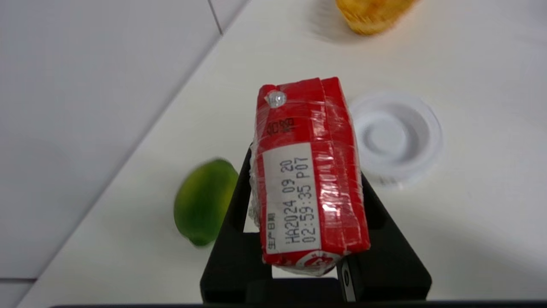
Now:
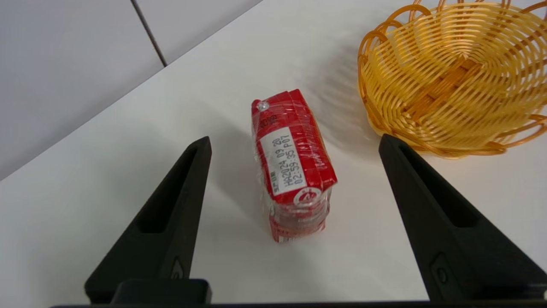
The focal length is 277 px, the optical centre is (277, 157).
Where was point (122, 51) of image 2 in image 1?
[203, 29]
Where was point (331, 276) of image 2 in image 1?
[355, 101]
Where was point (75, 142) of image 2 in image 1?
[193, 86]
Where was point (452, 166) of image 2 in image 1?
[402, 41]
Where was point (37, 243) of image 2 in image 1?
[201, 132]
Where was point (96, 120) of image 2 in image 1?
[198, 73]
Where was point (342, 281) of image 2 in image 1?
[360, 101]
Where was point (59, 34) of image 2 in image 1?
[181, 23]
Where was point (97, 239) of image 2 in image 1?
[231, 122]
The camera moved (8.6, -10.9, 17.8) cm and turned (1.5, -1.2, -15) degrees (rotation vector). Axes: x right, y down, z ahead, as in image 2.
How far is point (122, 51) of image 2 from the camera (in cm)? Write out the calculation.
Match in image 1: (203, 29)
Lens distortion: small
With the camera's turn undone = (203, 29) rotated by (-1.5, 1.2, 15) degrees = (244, 24)
Parallax in x = 244 - 122 = 122 px
Pixels from centre = 244 - 277 = -33 px
Depth = (focal length * move right - pixels from centre * move ahead) / parallax = (277 * 8.6 - (-33) * 17.8) / 122 = (2382.2 - (-587.4)) / 122 = 2969.6 / 122 = 24.3 cm
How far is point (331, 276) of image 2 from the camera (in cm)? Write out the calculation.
Match in image 1: (355, 101)
Lens distortion: small
With the camera's turn undone = (355, 101) rotated by (-1.5, 1.2, 15) degrees = (372, 131)
Parallax in y = 131 - 276 = -145 px
Pixels from centre = 131 - 157 = -26 px
Depth = (focal length * move down - pixels from centre * move ahead) / parallax = (277 * (-10.9) - (-26) * 17.8) / (-145) = (-3019.3 - (-462.8)) / (-145) = -2556.5 / (-145) = 17.6 cm
